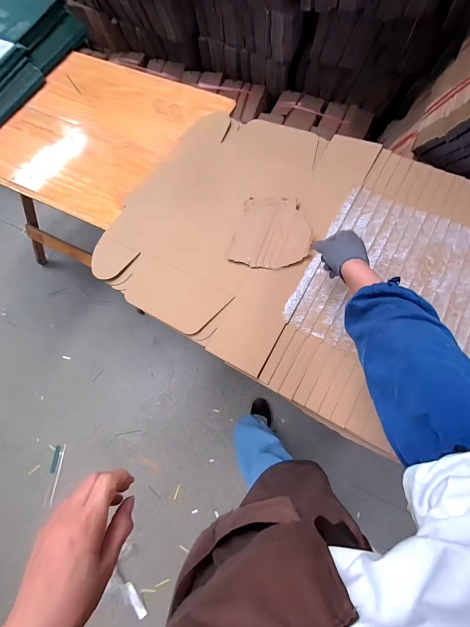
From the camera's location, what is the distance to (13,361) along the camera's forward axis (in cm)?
154.2

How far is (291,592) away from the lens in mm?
217

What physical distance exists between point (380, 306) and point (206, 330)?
374 millimetres

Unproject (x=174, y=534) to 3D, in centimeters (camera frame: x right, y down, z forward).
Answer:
(-24.9, 90.7, 122.7)

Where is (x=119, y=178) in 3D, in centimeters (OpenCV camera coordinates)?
(-35.2, -41.1, 90.9)

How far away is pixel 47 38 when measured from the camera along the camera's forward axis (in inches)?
44.06

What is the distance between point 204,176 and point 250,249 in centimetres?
28.2

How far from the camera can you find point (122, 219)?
32.46 inches

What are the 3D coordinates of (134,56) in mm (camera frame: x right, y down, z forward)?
(-533, -1364, 1586)

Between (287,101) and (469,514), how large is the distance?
63.23 inches

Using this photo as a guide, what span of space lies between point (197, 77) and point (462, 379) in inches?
68.90

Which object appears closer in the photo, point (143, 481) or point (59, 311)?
point (143, 481)

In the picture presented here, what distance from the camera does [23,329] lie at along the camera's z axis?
158.9 centimetres

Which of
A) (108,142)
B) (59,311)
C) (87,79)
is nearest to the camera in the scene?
(108,142)

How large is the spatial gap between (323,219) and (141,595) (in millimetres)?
1502

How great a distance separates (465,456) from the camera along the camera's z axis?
229mm

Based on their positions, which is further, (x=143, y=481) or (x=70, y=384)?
(x=70, y=384)

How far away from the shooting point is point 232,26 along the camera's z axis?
1214 mm

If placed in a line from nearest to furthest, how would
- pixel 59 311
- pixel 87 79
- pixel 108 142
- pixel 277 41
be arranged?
pixel 108 142 < pixel 87 79 < pixel 277 41 < pixel 59 311

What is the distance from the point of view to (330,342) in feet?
2.061

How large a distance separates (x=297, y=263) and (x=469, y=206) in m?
0.445

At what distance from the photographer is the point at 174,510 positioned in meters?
1.263
